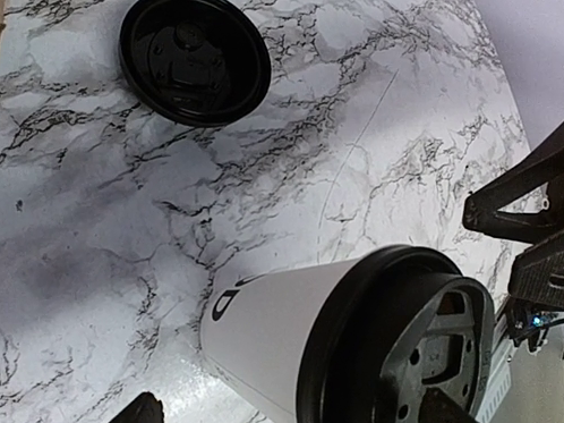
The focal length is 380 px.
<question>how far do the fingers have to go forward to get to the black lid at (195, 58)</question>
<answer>about 168 mm</answer>
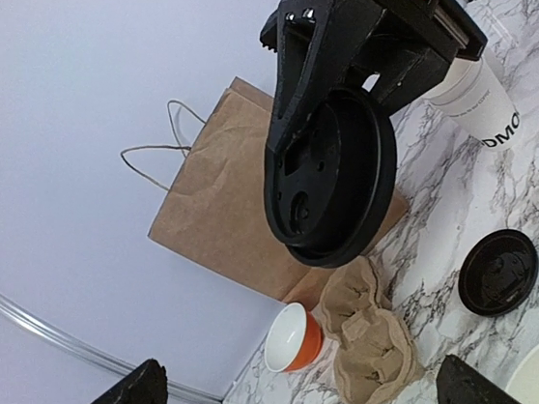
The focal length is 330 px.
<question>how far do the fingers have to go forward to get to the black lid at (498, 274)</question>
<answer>about 169 mm</answer>
